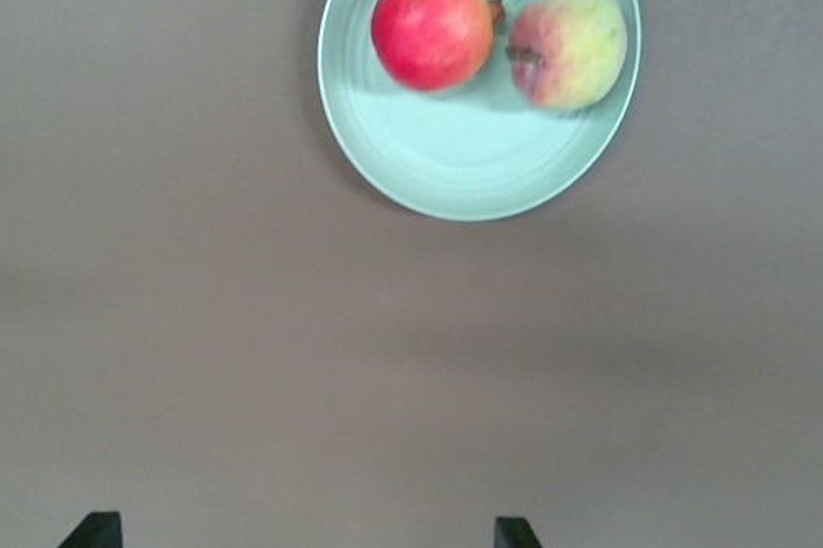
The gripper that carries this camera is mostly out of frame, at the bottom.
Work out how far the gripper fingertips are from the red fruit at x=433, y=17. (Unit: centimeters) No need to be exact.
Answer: 33 cm
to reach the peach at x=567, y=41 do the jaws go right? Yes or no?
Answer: yes
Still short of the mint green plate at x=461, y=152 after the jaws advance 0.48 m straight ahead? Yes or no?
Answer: no
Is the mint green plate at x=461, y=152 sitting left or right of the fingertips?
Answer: right
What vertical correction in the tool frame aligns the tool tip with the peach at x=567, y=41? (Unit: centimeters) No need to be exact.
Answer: up: 19 cm
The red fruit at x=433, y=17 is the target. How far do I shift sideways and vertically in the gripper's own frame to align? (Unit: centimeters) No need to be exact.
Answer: right: 6 cm and up: 21 cm
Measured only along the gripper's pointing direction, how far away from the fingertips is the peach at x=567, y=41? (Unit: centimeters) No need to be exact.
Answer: 25 cm
